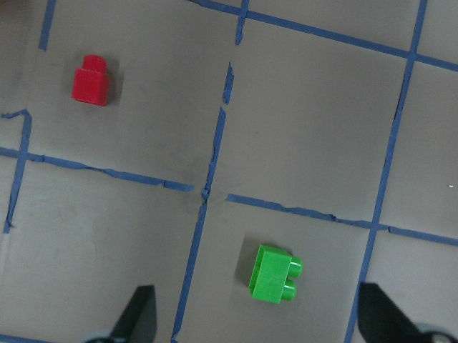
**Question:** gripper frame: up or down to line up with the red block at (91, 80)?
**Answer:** up

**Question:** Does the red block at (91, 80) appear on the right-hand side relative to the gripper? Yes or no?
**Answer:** no

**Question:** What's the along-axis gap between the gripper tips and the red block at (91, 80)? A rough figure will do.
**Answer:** about 10 inches

